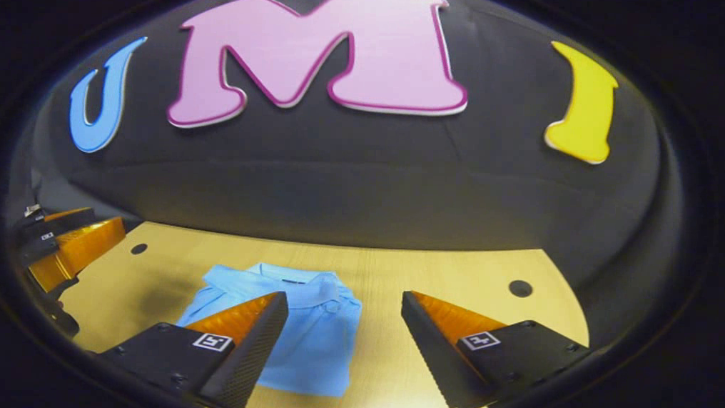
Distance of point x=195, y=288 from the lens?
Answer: About 324mm.
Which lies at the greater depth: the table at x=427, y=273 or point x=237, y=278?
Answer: Farther: the table at x=427, y=273
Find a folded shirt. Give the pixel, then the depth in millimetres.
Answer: x=306, y=330, 276mm
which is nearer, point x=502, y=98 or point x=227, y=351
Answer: That's point x=227, y=351.
